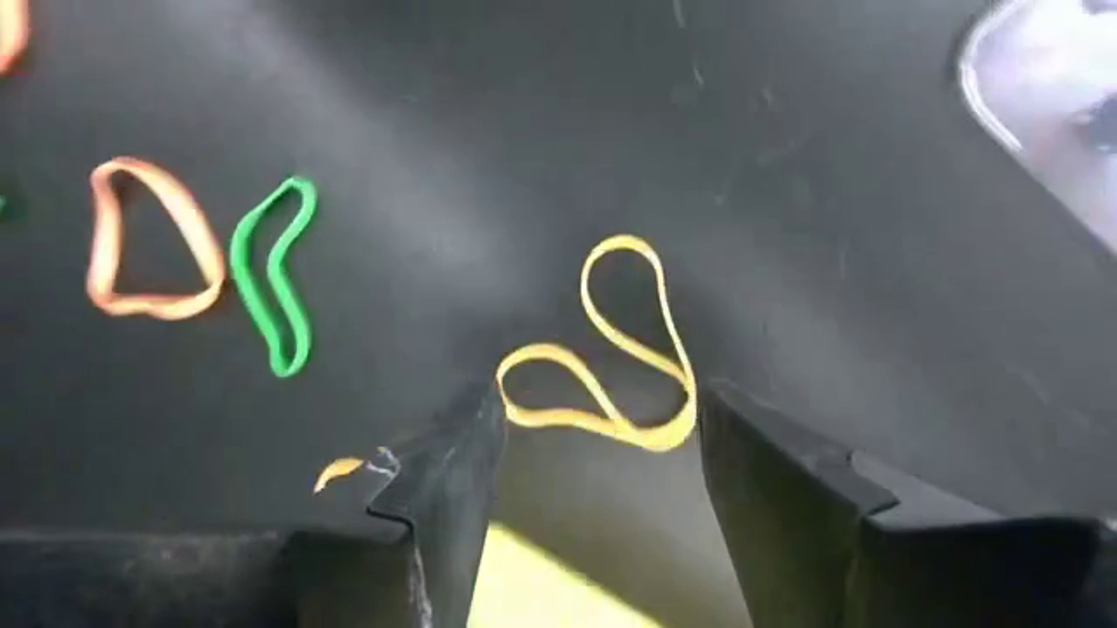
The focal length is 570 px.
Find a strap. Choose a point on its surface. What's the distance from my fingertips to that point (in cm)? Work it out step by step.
Where the fingertips would meet: pixel (611, 406), depth: about 10.9 cm
Strap: pixel (164, 306), depth: about 22.2 cm
Ahead = object depth - fingertip depth = 22.2 - 10.9 = 11.3 cm
Right of the fingertips: about -16.4 cm
Down from the fingertips: about -2.0 cm
Total distance = sqrt(ahead^2 + right^2 + down^2) = sqrt(11.3^2 + (-16.4)^2 + (-2.0)^2) = 20.0 cm
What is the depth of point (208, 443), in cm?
22.6
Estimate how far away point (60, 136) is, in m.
0.22
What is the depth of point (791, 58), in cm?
20.1
